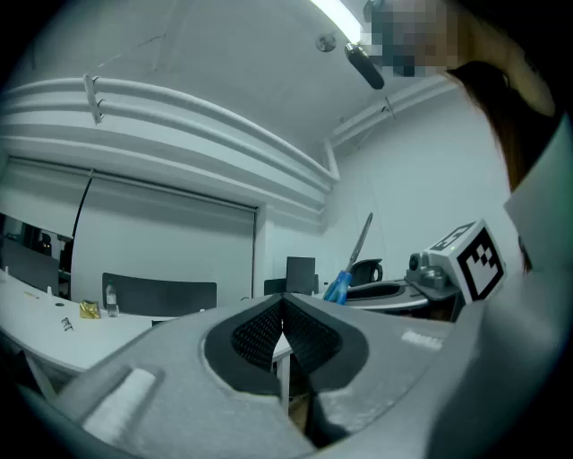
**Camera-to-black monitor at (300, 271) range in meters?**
1.282

